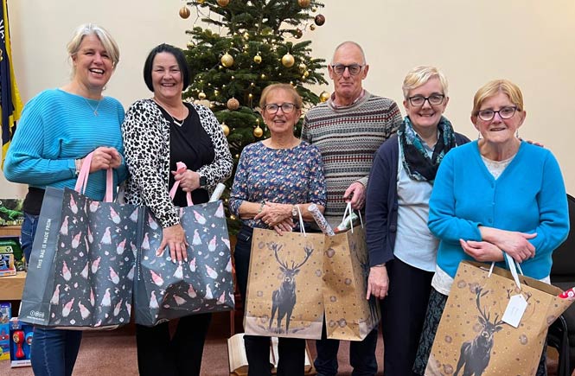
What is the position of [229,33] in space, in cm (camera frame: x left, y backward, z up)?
(37, -283, 99)

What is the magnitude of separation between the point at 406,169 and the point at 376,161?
119 mm

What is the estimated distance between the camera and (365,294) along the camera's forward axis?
5.41 ft

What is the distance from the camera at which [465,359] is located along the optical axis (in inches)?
51.4

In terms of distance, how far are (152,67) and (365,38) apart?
236 centimetres

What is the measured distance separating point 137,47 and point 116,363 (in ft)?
7.18

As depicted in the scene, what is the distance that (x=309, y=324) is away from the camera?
162 cm

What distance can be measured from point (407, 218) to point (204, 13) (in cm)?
251

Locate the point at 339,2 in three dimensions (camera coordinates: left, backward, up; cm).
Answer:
(-41, -350, 147)

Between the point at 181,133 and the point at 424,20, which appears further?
the point at 424,20

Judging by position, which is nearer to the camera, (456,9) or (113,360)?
(113,360)

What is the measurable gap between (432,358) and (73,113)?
143 cm

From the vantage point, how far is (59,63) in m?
3.19

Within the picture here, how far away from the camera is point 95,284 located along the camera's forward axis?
4.69ft

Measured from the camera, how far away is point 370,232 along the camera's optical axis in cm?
160

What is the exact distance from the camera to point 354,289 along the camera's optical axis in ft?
5.25

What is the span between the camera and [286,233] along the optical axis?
162 centimetres

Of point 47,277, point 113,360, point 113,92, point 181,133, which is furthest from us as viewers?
point 113,92

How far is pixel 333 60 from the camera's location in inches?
73.7

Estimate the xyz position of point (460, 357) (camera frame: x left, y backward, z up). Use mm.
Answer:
(-514, -1319, -504)

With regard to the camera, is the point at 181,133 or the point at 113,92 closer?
the point at 181,133

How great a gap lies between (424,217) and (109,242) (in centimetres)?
107

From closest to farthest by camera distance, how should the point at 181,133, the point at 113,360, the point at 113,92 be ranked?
the point at 181,133, the point at 113,360, the point at 113,92
